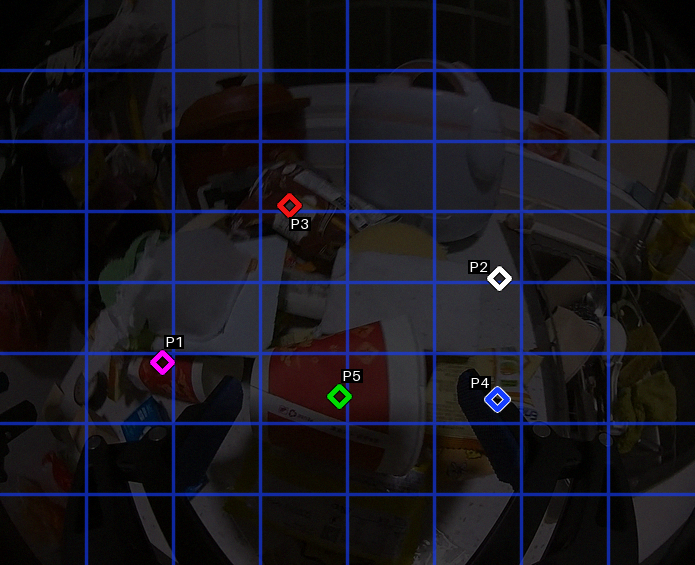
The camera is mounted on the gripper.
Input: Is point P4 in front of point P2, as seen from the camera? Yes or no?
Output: yes
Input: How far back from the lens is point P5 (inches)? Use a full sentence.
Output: Point P5 sits 5 in from the camera.
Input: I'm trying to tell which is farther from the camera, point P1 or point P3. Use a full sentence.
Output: Between point P1 and point P3, the greater distance from the camera belongs to point P3.
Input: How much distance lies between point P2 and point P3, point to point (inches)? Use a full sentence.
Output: Measured in 3D, the distance from point P2 to point P3 is 10 in.
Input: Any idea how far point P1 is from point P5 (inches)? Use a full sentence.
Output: From point P1 to point P5 it is 5 in.
